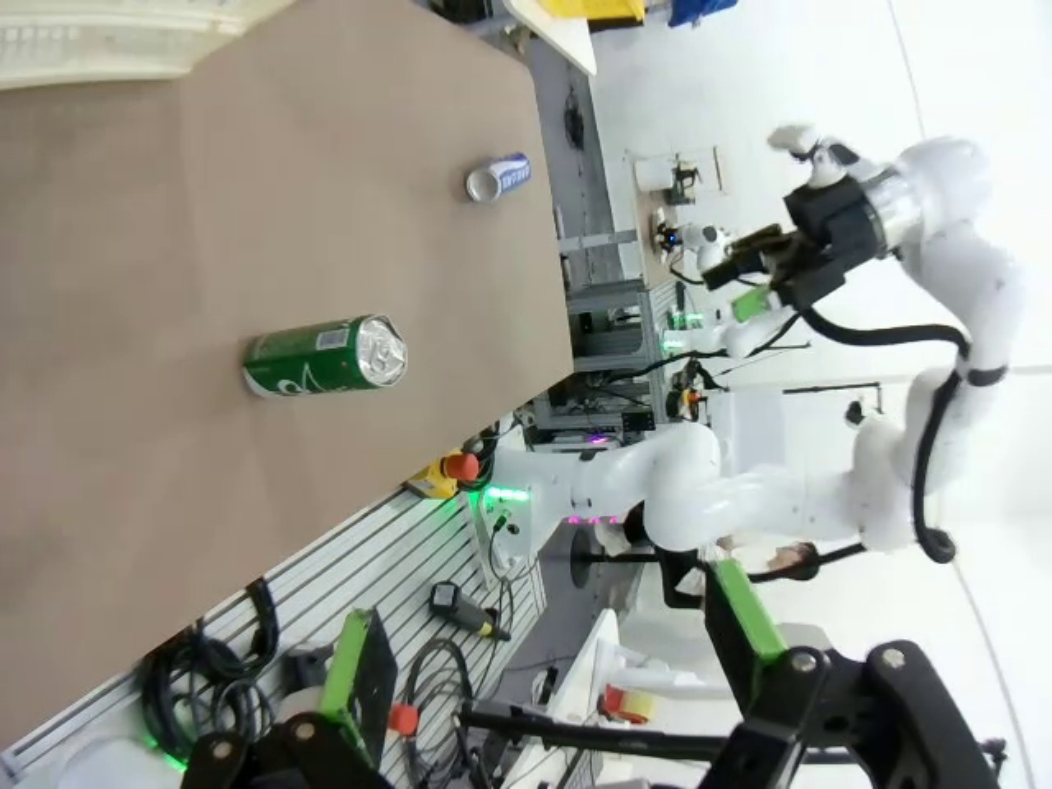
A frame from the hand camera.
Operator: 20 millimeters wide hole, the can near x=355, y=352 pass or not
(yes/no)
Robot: No.
